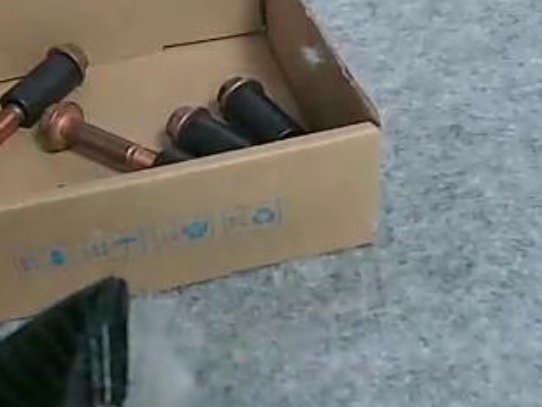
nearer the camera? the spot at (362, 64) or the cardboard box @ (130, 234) the cardboard box @ (130, 234)
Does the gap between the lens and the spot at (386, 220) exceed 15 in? no
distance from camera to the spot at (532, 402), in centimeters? 23.2 cm
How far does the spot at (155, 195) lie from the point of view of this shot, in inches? 9.3 in
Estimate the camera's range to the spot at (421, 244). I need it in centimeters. 27.6 cm
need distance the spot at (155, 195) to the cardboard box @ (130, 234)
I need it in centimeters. 1.7 cm
